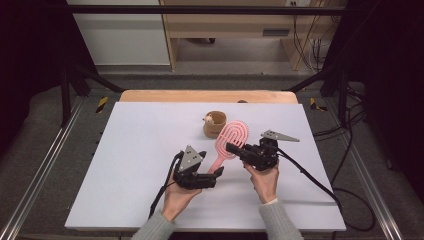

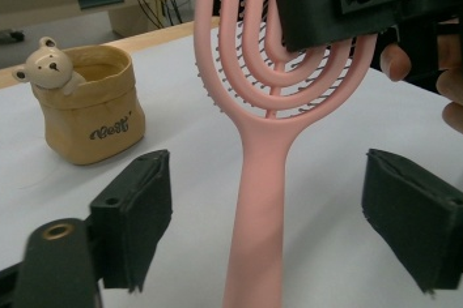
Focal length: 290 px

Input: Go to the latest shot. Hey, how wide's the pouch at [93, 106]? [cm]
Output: 7.7
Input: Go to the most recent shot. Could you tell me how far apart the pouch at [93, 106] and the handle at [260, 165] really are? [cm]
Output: 15.9
